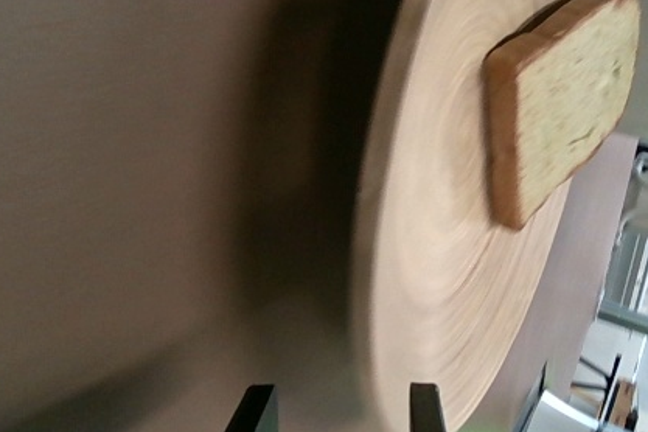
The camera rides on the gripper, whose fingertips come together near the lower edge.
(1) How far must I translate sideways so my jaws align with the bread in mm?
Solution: That's 107 mm right.
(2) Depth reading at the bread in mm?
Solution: Somewhere near 331 mm.
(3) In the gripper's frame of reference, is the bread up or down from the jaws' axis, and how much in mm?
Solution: Looks like 109 mm up.
